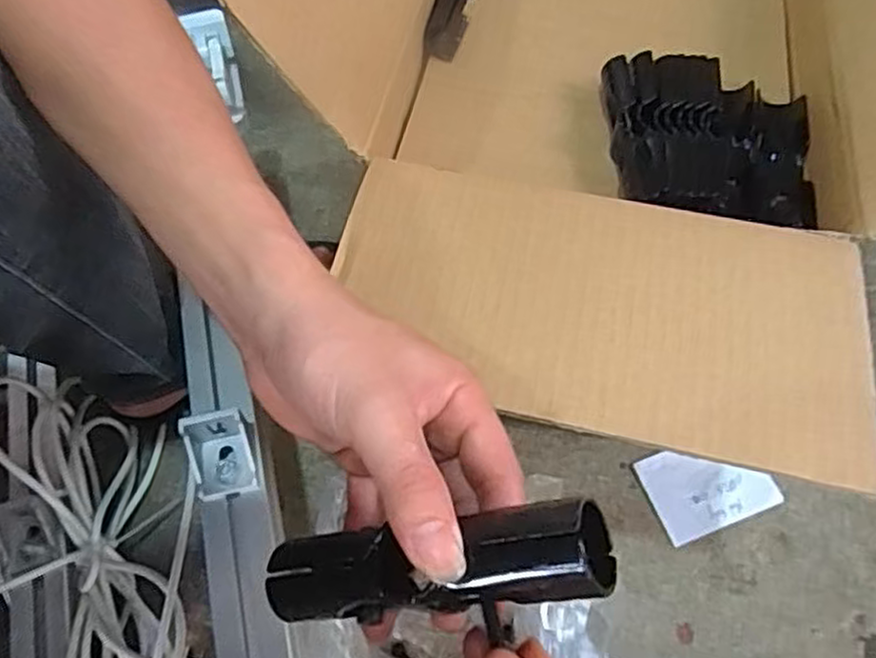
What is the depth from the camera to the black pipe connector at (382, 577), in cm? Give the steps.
Edge pixels: (264, 579), (611, 545)
Physical span across the view ≈ 12.5 cm
Span in the image = √((611 - 264)² + (579 - 545)²) = 349 px
Focal length ≈ 720 px
Depth = focal length × physical span / span in the image = 720 × 12.5 / 349 = 25.8 cm
